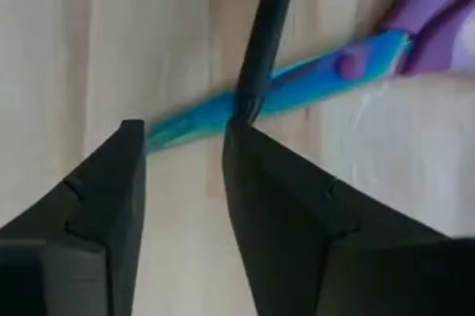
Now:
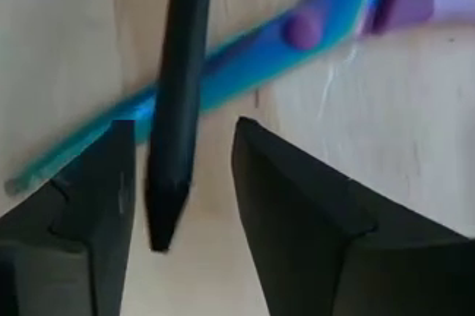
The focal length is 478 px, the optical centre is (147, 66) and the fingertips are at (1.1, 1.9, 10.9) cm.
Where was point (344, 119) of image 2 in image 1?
[370, 137]
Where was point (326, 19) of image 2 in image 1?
[368, 59]
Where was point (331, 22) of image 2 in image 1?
[371, 62]
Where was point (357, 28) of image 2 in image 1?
[390, 69]
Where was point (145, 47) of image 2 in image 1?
[229, 63]
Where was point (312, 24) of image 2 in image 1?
[357, 61]
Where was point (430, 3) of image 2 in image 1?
[449, 58]
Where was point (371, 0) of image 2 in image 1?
[404, 49]
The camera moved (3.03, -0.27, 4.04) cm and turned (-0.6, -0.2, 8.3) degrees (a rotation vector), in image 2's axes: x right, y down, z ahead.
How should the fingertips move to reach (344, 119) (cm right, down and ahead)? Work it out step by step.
Same point in image 1: (370, 137)
Lens distortion: small
Corrected for the turn = (370, 137) rotated by (0.6, 0.2, -8.3) degrees = (379, 99)
Disparity in x = 379 - 344 = 35 px
Pixels from centre = 379 - 147 = 232 px
Depth = (focal length × move right - pixels from centre × move ahead) / disparity = (478 × 3.03 - 232 × 4.04) / 35 = (1448.34 - 937.28) / 35 = 511.06 / 35 = 14.6 cm
Right of the camera = (x - centre x) × depth / focal length = (344 - 147) × 14.6 / 478 = 6.0 cm
Down from the camera = (y - centre y) × depth / focal length = (119 - 66) × 14.6 / 478 = 1.6 cm
Offset = (right, down, depth) - fingertips = (6.0, 1.6, 14.6) - (1.1, 1.9, 10.9) = (4.9, -0.3, 3.7) cm
Would closing now pinch that exact spot? no
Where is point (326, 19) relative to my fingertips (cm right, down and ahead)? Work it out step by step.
Same point in image 1: (368, 59)
Lens distortion: small
Corrected for the turn = (368, 59) rotated by (0.6, 0.2, -8.3) degrees = (366, 22)
Disparity in x = 366 - 326 = 40 px
Pixels from centre = 366 - 147 = 219 px
Depth = (focal length × move right - pixels from centre × move ahead) / disparity = (478 × 3.03 - 219 × 4.04) / 40 = (1448.34 - 884.76) / 40 = 563.58 / 40 = 14.1 cm
Right of the camera = (x - centre x) × depth / focal length = (326 - 147) × 14.1 / 478 = 5.3 cm
Down from the camera = (y - centre y) × depth / focal length = (19 - 66) × 14.1 / 478 = -1.4 cm
Offset = (right, down, depth) - fingertips = (5.3, -1.4, 14.1) - (1.1, 1.9, 10.9) = (4.2, -3.3, 3.2) cm
Would closing now pinch that exact spot? no
